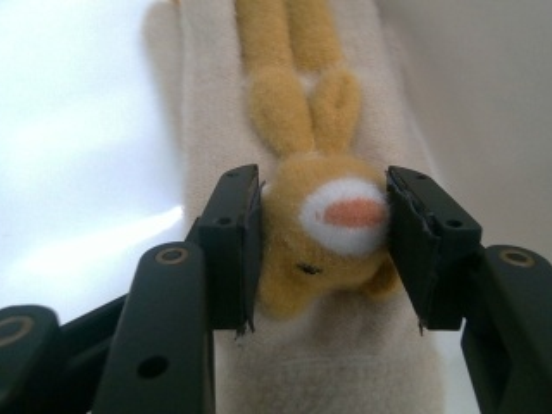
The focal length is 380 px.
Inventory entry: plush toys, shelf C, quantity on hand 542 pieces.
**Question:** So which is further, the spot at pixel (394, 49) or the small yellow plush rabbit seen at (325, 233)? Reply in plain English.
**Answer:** The spot at pixel (394, 49) is further.

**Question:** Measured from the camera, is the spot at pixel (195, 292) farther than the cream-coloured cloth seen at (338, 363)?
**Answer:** No.

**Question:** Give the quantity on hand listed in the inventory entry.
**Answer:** The quantity on hand is 542 pieces.

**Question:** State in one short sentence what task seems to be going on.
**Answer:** The gripper seems to be grasping or releasing a small plush toy.

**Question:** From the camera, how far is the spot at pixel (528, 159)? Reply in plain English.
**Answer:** Close to 6.0 inches.

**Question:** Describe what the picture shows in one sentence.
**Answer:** Black gripper fingers are positioned on either side of the head of a yellow plush animal with a white muzzle and an orange nose, which lies on a beige cloth over a white surface.

